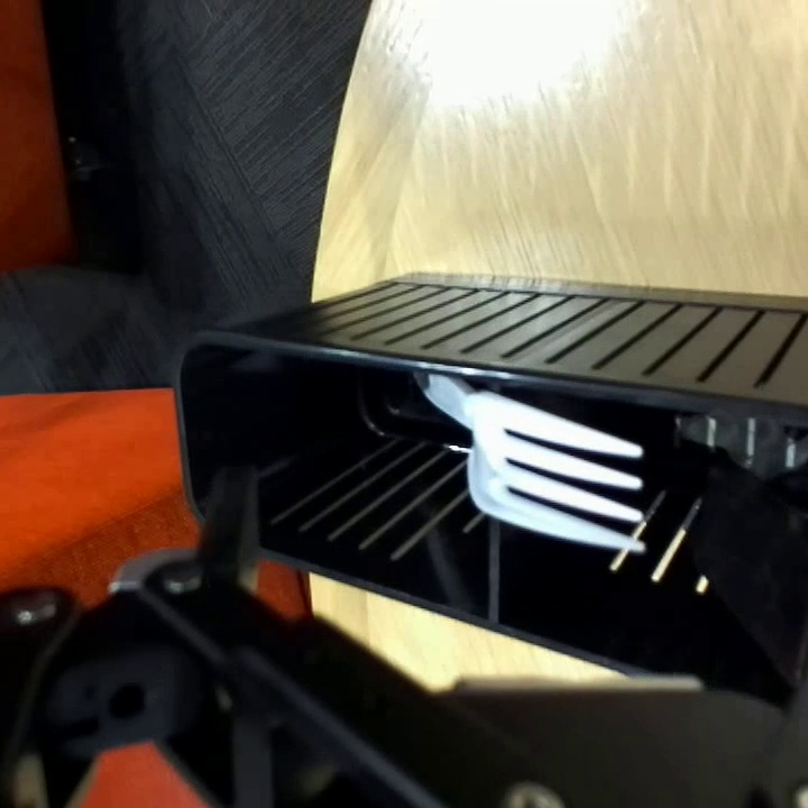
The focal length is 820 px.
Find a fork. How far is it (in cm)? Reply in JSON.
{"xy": [493, 448], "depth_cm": 16.1}
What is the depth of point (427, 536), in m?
0.213
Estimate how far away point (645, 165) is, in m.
0.235
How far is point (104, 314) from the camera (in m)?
1.283
